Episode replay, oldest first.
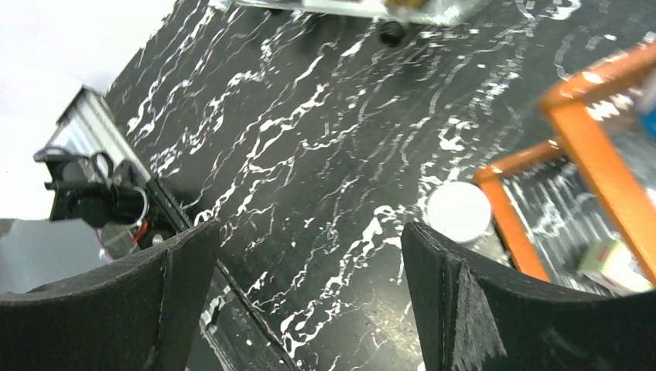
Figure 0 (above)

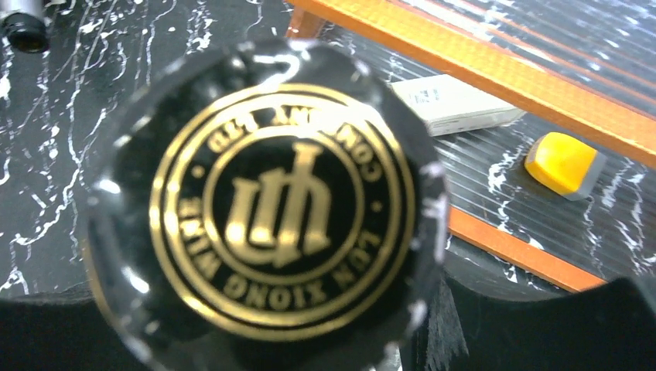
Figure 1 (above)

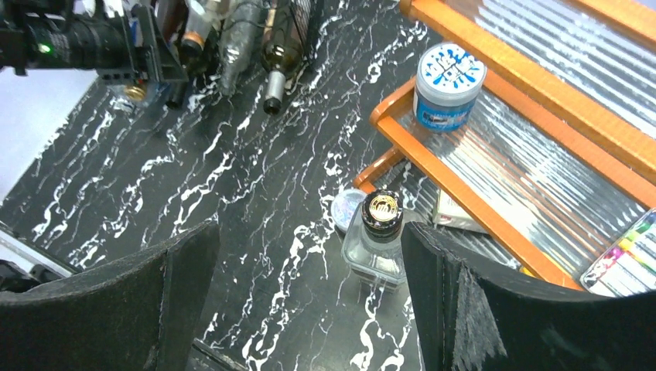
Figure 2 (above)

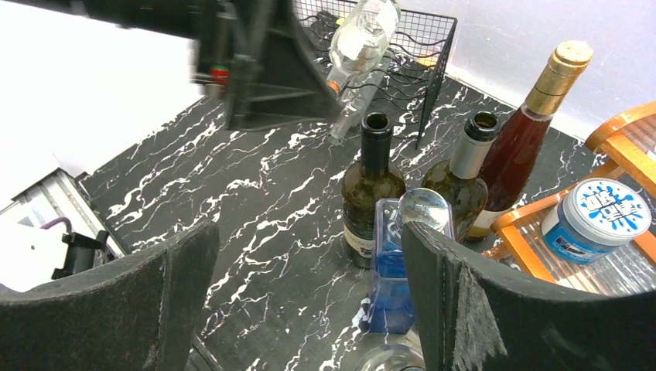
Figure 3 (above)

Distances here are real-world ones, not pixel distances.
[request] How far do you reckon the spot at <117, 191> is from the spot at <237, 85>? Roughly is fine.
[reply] 23 inches
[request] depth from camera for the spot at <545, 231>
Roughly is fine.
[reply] 14 inches
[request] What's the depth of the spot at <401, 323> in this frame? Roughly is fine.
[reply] 16 inches
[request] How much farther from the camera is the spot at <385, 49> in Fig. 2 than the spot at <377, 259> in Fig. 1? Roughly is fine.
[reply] 22 inches
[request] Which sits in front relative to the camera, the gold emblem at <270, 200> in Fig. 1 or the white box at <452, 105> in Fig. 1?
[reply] The gold emblem
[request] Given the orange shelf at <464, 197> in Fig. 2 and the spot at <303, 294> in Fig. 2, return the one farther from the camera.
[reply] The spot at <303, 294> in Fig. 2
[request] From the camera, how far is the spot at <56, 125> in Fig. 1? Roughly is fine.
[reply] 12 inches
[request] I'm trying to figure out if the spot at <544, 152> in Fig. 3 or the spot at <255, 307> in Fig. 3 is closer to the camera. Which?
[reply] The spot at <255, 307> in Fig. 3
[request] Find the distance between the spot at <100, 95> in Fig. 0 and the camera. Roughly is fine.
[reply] 26 inches
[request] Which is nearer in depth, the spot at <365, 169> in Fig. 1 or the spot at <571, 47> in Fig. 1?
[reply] The spot at <365, 169> in Fig. 1
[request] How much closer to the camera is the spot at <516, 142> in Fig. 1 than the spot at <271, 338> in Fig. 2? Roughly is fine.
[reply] 6 inches
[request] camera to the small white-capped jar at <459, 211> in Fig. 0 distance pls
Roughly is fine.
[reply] 13 inches
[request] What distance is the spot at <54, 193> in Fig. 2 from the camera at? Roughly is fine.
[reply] 25 inches
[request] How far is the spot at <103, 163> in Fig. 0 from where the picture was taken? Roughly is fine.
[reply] 24 inches
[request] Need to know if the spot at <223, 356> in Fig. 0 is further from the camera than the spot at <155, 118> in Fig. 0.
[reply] No
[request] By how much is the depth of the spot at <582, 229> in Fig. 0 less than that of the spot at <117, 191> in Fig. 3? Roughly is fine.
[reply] 12 inches
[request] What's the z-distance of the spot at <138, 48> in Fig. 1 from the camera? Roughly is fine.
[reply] 13 inches
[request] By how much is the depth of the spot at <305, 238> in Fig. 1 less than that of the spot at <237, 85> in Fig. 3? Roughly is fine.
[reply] 4 inches
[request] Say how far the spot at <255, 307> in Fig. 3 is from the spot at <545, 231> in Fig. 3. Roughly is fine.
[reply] 16 inches
